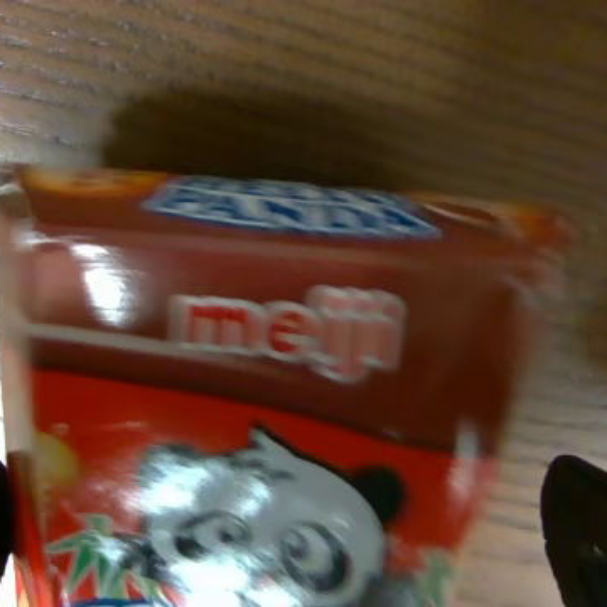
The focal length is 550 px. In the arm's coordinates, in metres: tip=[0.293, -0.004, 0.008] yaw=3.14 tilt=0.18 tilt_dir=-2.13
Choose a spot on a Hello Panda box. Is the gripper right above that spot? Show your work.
Hello Panda box: pixel (265, 329)
Going straight down, the gripper lands at: (268, 501)
Offset right in the picture ~ -0.003 m
Offset up in the picture ~ 0.039 m
Picture right, in the arm's axes = (cos(yaw), sin(yaw)) = (cos(3.14), sin(3.14)) = (-1.000, 0.002)
Picture up, in the arm's axes = (-sin(yaw), cos(yaw)) = (-0.002, -1.000)
Move = offset right * picture right + offset up * picture up = -0.003 * (-1.000, 0.002) + 0.039 * (-0.002, -1.000) = (0.003, -0.039) m
Target = tip + move = (0.293, -0.004) + (0.003, -0.039) = (0.296, -0.043) m
Length of the move = sqrt(0.003**2 + (-0.039)**2) = 0.039 m
Lined up (within 0.02 m)? 0.039 >= 0.02, so no
